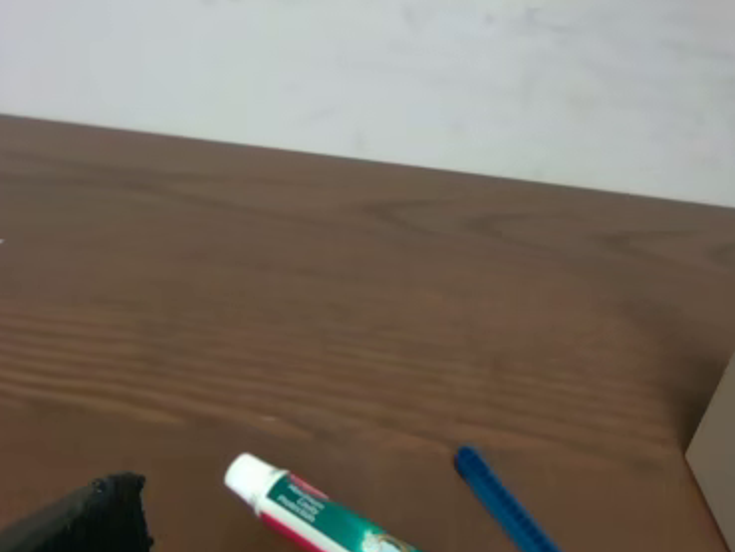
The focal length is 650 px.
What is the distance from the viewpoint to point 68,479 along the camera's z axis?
0.30m

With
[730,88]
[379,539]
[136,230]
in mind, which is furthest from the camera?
[730,88]

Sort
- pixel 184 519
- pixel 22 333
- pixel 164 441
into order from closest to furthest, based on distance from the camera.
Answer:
1. pixel 184 519
2. pixel 164 441
3. pixel 22 333

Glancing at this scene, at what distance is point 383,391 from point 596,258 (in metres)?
0.23

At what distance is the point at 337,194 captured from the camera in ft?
1.83

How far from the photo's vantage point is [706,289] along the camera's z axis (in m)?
0.46

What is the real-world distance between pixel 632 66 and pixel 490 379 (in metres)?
0.34

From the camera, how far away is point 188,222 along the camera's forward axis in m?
0.50

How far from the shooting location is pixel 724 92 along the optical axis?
53.9 centimetres

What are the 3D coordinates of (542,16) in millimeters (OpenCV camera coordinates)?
(147, -218, 528)

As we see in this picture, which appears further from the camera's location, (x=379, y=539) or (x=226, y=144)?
(x=226, y=144)

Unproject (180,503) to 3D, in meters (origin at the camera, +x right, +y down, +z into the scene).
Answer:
(-0.080, 0.099, 0.293)

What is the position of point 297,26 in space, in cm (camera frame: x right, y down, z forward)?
(-5.8, -21.3, 56.2)

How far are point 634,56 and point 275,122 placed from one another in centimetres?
32.6

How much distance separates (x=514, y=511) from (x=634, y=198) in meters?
0.40

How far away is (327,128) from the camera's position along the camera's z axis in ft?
1.99

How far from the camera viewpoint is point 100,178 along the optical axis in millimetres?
552

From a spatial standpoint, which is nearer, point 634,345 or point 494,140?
point 634,345

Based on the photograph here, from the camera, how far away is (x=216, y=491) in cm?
29.9

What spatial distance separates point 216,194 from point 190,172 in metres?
0.05

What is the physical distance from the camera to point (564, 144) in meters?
0.58

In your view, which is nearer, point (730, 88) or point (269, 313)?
point (269, 313)

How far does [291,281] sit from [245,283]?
1.16 inches
